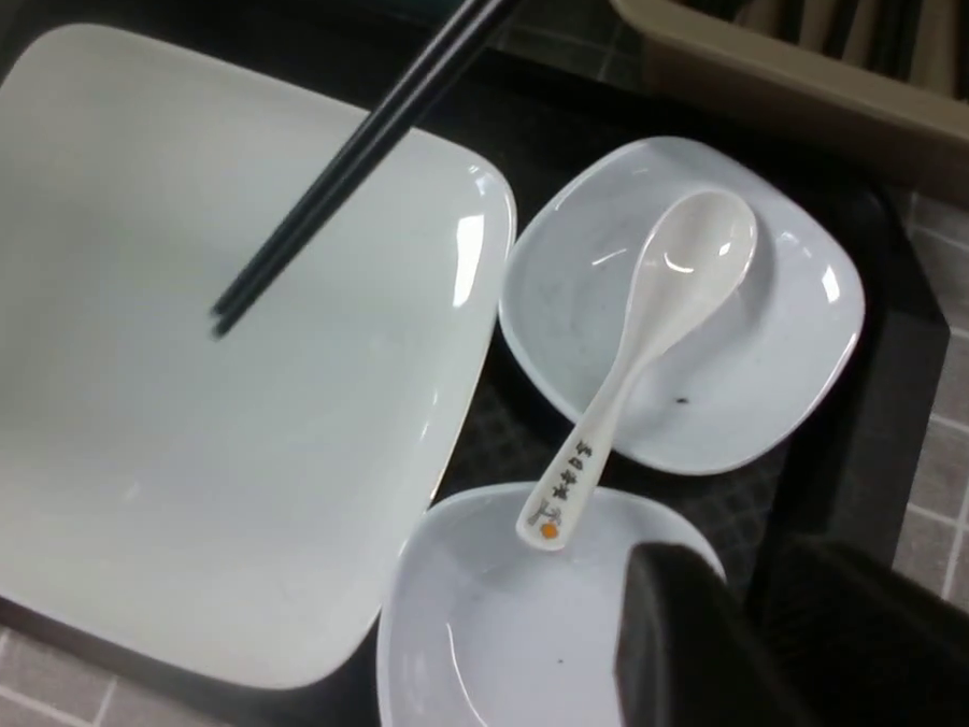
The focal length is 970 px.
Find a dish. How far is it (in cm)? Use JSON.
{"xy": [97, 456], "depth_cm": 39.9}
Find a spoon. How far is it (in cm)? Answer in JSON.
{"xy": [699, 244], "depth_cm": 40.3}
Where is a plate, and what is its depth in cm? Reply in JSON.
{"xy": [503, 610], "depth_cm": 38.1}
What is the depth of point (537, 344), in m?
0.392
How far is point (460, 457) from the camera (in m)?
0.400
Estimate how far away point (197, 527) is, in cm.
39.0
